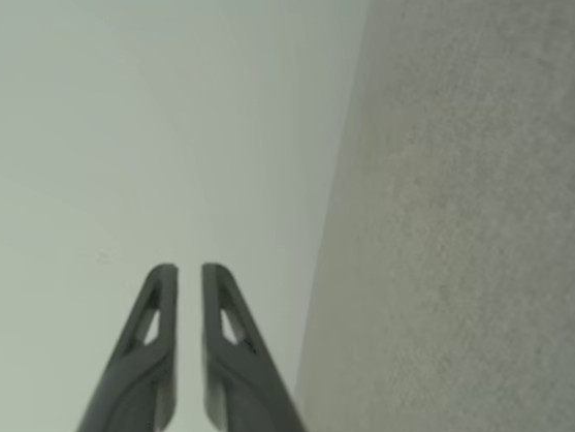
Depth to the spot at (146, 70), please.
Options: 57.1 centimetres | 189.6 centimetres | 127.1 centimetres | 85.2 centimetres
57.1 centimetres
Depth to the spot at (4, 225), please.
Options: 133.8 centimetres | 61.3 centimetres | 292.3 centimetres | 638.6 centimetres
61.3 centimetres
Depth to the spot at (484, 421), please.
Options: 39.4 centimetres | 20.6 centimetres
20.6 centimetres
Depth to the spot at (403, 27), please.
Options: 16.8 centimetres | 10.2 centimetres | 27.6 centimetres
27.6 centimetres
